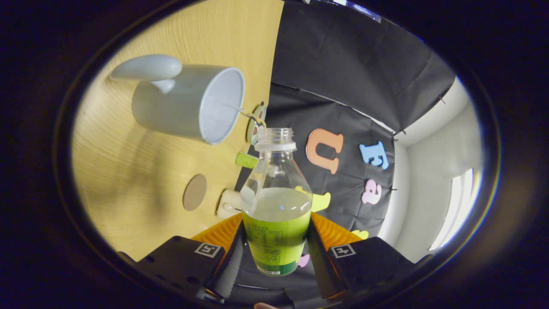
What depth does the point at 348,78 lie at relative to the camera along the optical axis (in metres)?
0.68

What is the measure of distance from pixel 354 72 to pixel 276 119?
662 millimetres

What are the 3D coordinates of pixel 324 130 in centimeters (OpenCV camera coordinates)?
(31.9, -20.9, 89.6)

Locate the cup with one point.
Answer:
(188, 100)

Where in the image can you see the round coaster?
(195, 191)

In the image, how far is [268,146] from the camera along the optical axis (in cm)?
10.1

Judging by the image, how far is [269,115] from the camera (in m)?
0.85

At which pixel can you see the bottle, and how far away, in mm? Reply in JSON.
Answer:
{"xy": [276, 201], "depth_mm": 91}

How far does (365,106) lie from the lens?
0.88m

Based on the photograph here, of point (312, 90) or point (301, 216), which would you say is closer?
point (301, 216)

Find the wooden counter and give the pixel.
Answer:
(141, 180)

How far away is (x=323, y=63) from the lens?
62.8 cm

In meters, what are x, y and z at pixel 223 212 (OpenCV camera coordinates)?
(-0.207, 0.240, 0.454)

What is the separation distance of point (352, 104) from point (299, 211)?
112.5 centimetres

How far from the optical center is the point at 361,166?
0.93 meters

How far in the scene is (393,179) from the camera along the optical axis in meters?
0.99

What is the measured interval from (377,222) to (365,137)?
0.91m

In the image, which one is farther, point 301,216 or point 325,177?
point 325,177

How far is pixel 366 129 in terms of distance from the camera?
98.4cm

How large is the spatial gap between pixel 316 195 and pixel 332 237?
80.5cm

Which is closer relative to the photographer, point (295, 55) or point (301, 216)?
point (301, 216)
